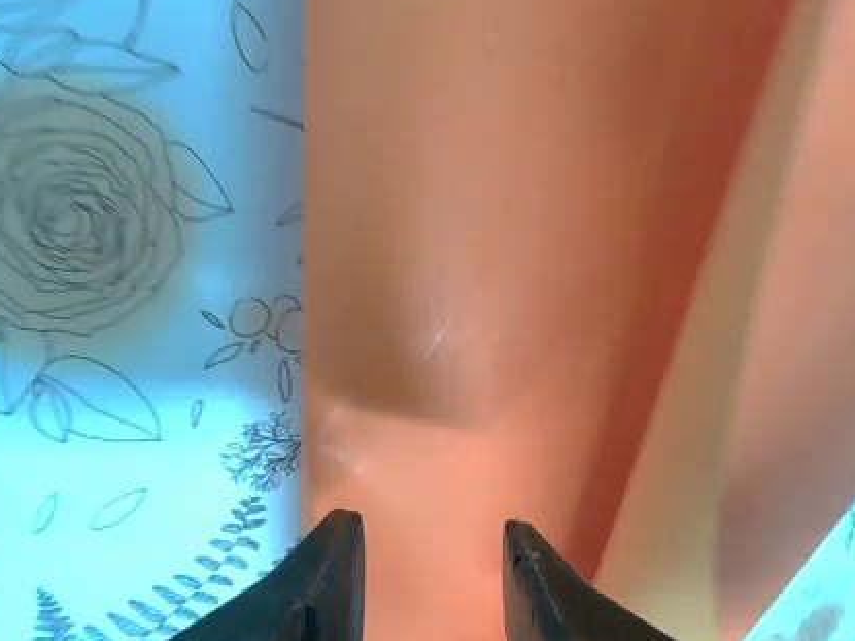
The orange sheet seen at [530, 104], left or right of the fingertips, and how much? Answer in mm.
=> Relative to the jaws, the side-to-side position of the orange sheet seen at [530, 104] is 20 mm right.
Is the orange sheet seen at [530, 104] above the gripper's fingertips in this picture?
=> Yes.
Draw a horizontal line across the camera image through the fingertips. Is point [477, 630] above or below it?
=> Point [477, 630] appears below the fingertips in the camera image.
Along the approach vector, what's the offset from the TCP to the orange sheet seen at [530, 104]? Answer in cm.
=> The orange sheet seen at [530, 104] lies ahead of the gripper tips, along the gripper axis, by 7.7 cm.
